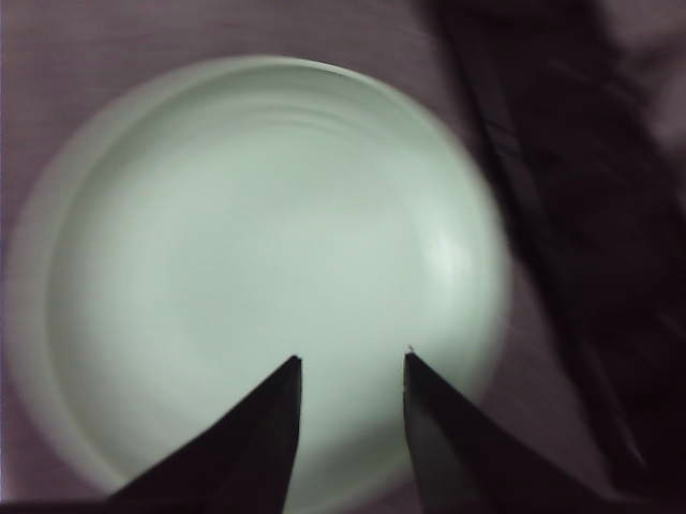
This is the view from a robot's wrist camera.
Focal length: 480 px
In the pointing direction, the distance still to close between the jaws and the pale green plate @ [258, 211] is 0.13 m.
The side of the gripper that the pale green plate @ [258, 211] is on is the left.
